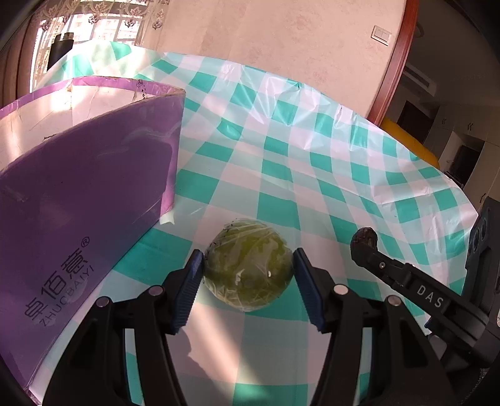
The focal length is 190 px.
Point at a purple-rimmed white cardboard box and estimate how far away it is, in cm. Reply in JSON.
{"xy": [89, 148], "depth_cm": 6.1}
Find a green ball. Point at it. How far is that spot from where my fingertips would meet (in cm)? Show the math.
Where the fingertips would meet: pixel (249, 255), depth ~ 13.1 cm
Green ball: pixel (249, 269), depth ~ 9.4 cm
Ahead = object depth - fingertip depth = 9.4 - 13.1 = -3.7 cm
Right of the fingertips ~ 0.0 cm
Down from the fingertips ~ -0.2 cm
Total distance = sqrt(ahead**2 + right**2 + down**2) = sqrt((-3.7)**2 + 0.0**2 + (-0.2)**2) = 3.7 cm
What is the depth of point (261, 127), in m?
0.442
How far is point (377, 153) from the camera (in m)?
0.444
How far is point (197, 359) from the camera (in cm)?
9.5
